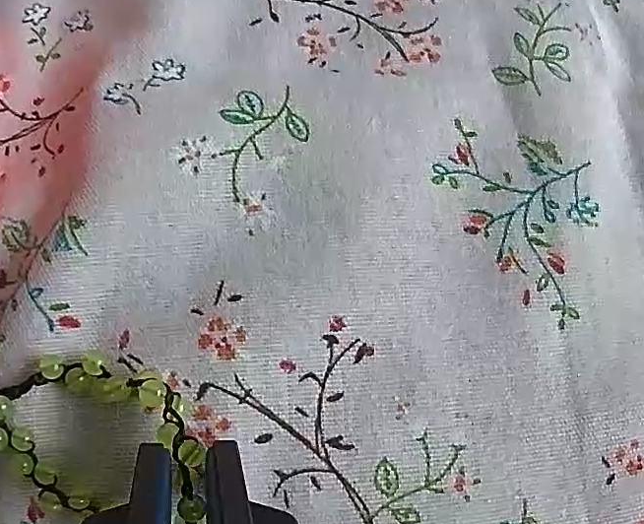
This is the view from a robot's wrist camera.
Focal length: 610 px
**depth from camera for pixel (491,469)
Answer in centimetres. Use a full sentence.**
In camera coordinates, pixel (491,469) has a depth of 12.9 cm.

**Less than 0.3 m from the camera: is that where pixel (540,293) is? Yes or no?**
yes

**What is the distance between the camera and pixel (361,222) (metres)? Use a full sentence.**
Measured from the camera, pixel (361,222) is 0.146 m away.

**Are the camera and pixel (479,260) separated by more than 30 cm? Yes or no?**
no

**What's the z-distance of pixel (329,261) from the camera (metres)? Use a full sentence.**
Pixel (329,261) lies at roughly 0.142 m from the camera.

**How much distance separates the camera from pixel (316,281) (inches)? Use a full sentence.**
Pixel (316,281) lies at roughly 5.5 in from the camera.

